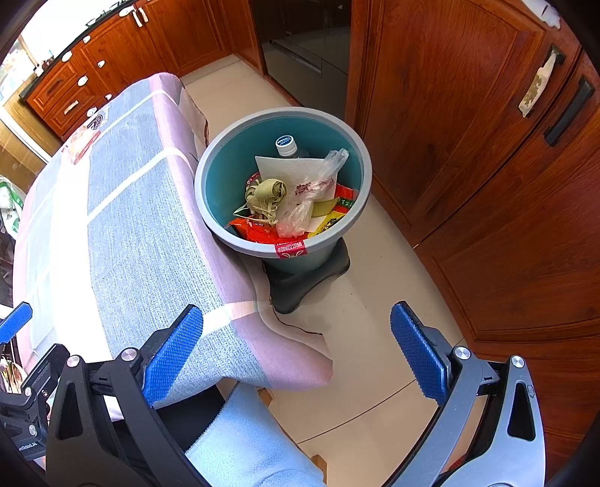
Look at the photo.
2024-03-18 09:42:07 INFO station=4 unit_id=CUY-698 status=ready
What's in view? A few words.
Trash bin, covered table, wooden cabinets, tiled floor, gripper
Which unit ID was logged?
CUY-698
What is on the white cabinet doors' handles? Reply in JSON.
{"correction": "The cabinet doors are reddish-brown wood, not white", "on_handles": "a pale cloth or wrapping on one handle; another is bare and black"}
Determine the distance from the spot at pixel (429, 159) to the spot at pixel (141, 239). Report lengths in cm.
47
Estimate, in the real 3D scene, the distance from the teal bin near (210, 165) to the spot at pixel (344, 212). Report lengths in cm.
21
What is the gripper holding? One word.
Nothing
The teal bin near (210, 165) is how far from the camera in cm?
30
